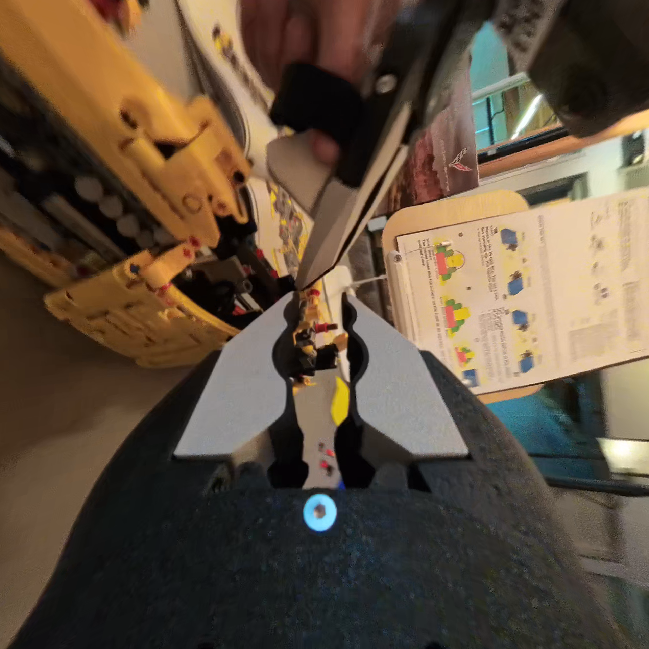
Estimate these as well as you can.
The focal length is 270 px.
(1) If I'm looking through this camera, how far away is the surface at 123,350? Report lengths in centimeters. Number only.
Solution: 14.2
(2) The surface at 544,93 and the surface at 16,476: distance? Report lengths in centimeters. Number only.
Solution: 31.1
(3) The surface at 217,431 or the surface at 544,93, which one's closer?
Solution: surface at 217,431
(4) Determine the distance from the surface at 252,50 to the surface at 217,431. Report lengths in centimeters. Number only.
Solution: 18.9
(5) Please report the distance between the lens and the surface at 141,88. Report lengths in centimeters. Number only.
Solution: 7.6
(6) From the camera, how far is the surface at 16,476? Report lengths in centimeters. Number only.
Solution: 12.6
